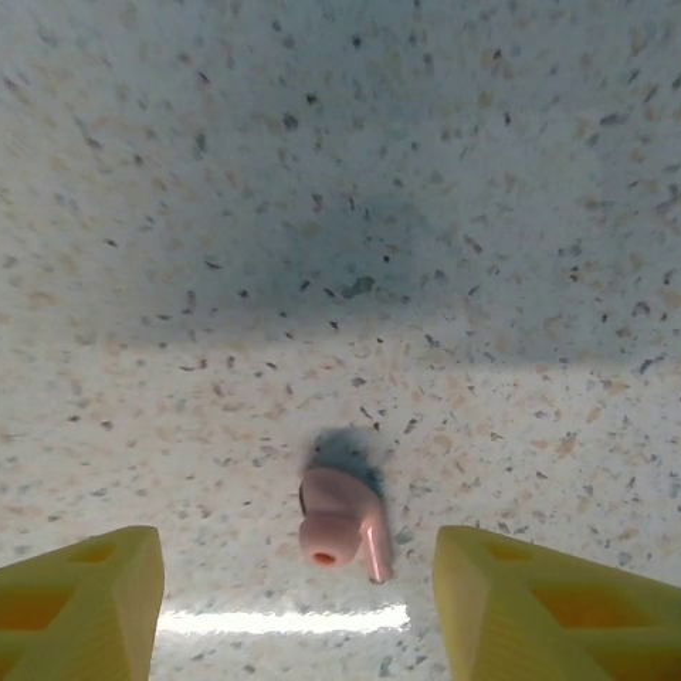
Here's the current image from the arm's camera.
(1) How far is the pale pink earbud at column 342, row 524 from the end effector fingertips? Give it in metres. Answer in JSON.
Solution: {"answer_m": 0.026}
